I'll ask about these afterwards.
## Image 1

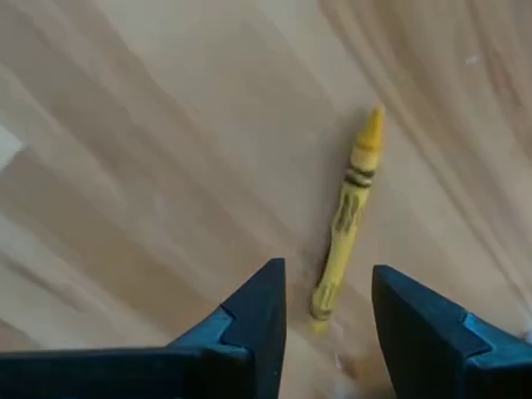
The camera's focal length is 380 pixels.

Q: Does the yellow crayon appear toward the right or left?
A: Right.
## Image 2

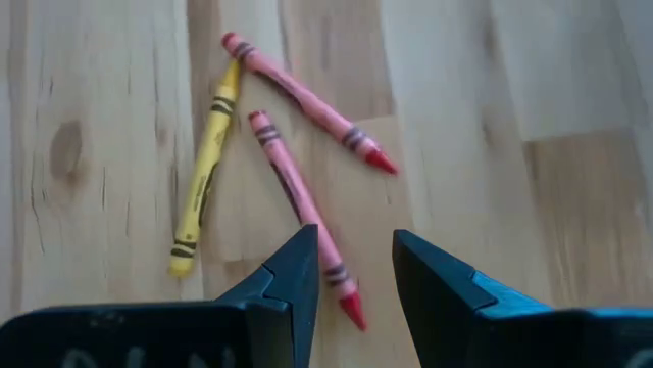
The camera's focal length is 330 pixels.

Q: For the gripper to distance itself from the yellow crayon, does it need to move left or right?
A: Right.
